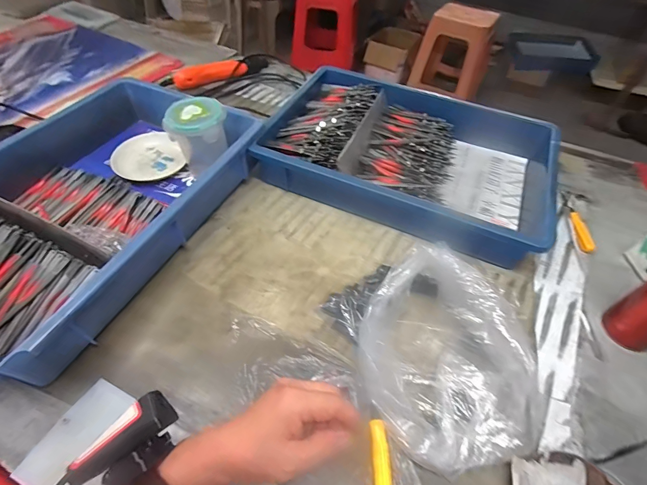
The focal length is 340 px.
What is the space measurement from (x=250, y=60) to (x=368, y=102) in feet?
1.086

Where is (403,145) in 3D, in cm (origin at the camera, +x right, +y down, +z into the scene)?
(12.3, -14.9, 51.9)

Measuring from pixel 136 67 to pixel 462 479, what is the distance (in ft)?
3.135

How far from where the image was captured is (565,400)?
0.362m

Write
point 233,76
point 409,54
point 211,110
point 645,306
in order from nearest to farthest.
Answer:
1. point 645,306
2. point 211,110
3. point 233,76
4. point 409,54

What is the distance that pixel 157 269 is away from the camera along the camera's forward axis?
1.402 ft

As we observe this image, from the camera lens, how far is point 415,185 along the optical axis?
48.6 cm

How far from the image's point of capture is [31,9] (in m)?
0.871

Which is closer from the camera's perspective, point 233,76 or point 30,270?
point 30,270

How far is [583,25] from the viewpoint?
6.094ft

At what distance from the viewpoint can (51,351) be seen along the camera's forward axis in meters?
0.315

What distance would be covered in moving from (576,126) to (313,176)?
2178mm

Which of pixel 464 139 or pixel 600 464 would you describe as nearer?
pixel 600 464

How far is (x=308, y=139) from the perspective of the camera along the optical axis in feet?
1.617

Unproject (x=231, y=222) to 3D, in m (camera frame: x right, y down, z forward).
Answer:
(-0.136, -0.029, 0.496)

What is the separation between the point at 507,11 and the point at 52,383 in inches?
97.13

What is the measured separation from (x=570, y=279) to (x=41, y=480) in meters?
0.625

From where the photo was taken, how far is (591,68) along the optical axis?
6.045 feet

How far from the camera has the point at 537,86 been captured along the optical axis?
201.2 cm

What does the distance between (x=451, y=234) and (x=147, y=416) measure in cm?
44.7

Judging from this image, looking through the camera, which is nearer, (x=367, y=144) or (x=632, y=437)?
(x=632, y=437)

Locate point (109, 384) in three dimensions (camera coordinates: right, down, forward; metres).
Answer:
(-0.217, 0.144, 0.342)

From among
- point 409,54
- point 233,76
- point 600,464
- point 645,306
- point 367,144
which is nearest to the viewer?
point 600,464
